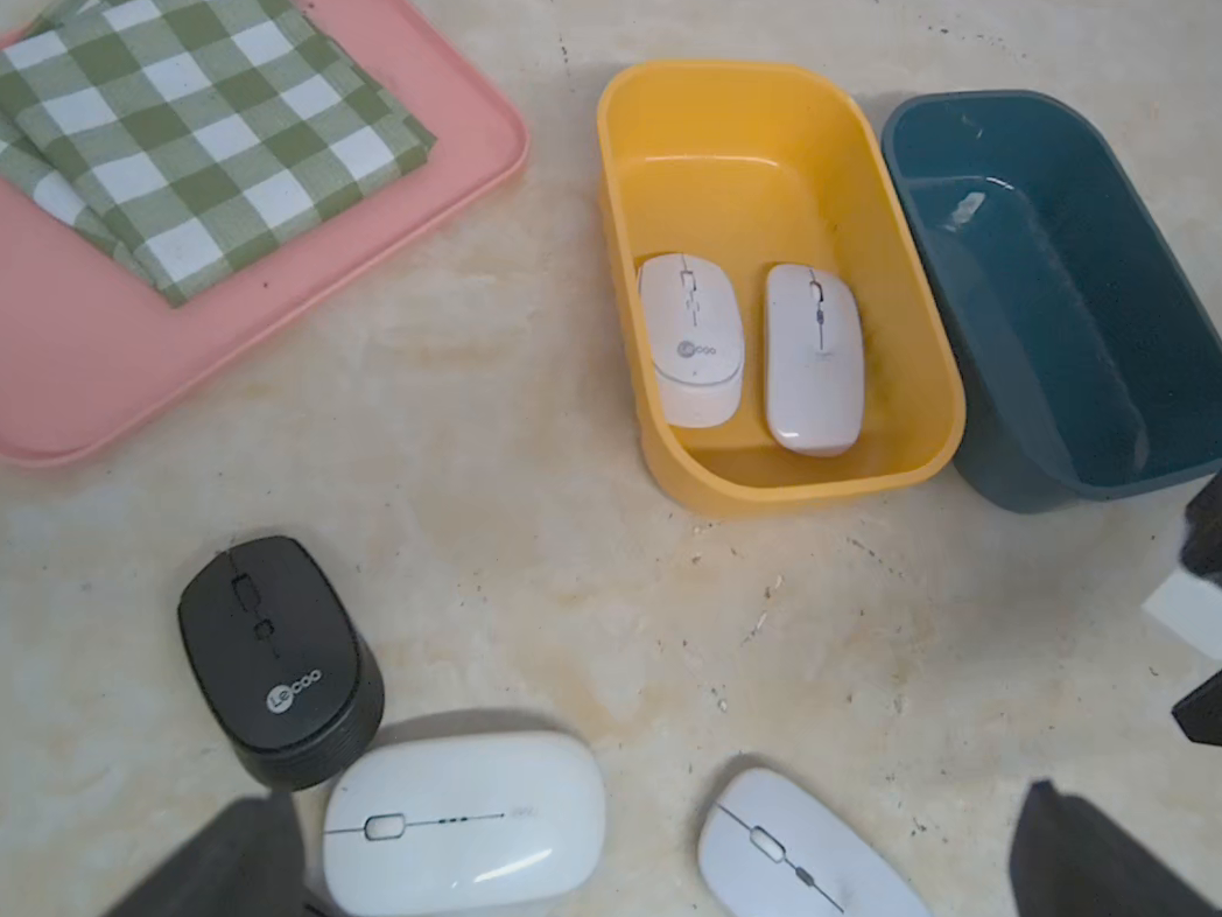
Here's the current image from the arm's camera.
what depth is the yellow box at
Use inches. A rough figure will do. Format: JSON
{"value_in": 19}
Along whichever side is longest, how long is the glossy white mouse near (464, 823), in inches? A rough figure will do. Format: JSON
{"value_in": 4}
Find the real distance, not the image one, between the yellow box near (744, 176) and the glossy white mouse near (464, 823). Use inches. A rough figure will do. Format: JSON
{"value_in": 14}
